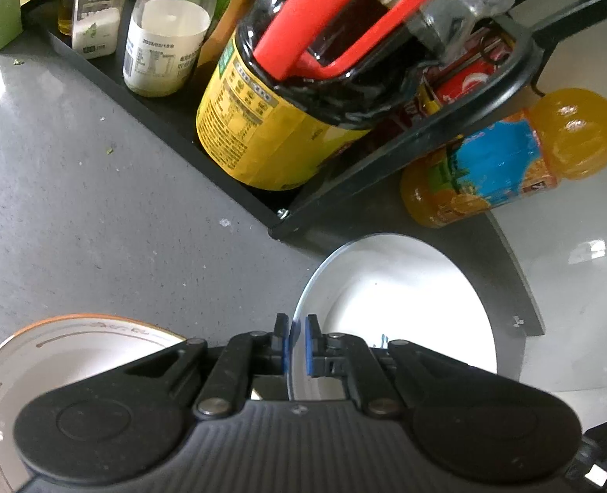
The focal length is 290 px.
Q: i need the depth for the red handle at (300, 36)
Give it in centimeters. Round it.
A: approximately 9 cm
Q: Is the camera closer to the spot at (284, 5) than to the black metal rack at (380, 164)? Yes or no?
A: yes
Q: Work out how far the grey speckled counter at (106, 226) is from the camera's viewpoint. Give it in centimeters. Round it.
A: approximately 15 cm
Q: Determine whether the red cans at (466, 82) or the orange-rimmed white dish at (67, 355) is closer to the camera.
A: the orange-rimmed white dish
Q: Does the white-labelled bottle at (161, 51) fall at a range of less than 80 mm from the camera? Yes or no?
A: no
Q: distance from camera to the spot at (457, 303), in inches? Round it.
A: approximately 9 in
